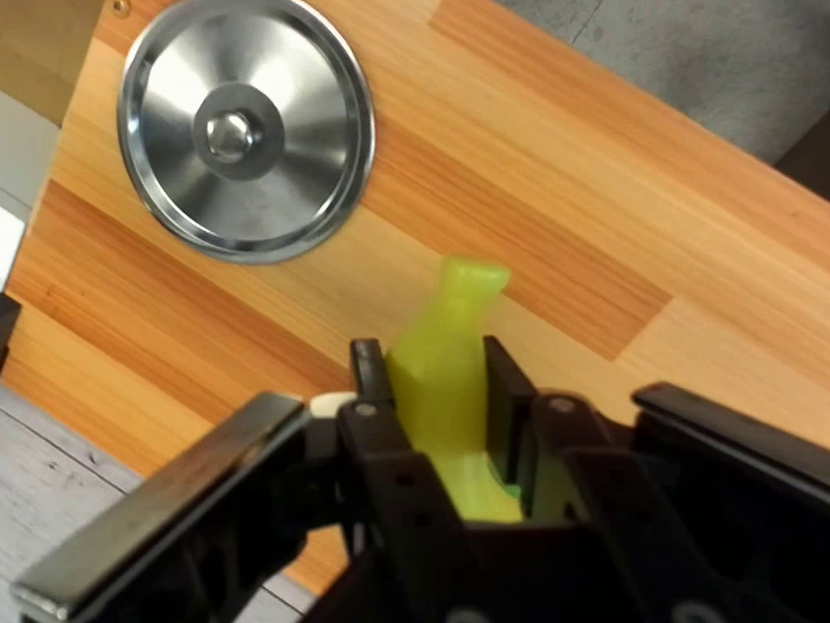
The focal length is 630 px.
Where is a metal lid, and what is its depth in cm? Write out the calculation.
Pixel: (243, 98)
Endpoints: (118, 131), (373, 131)
Span in the image = 373 - 118 = 255 px
Physical span: about 9.8 cm
Distance = focal length * physical span / span in the image = 630 * 9.8 / 255 = 24.2 cm
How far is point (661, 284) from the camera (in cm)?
21.5
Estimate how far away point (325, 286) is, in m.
0.249
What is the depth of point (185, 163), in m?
0.243
